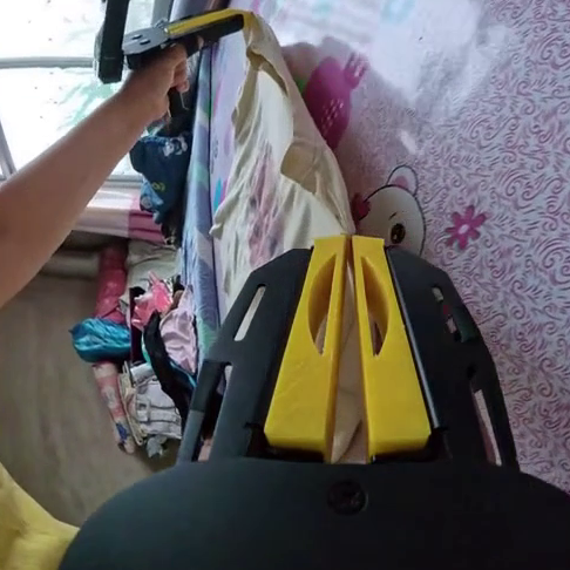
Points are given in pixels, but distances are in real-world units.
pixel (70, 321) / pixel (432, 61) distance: 3.72m
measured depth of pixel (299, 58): 0.36m
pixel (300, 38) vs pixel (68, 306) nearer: Pixel (300, 38)
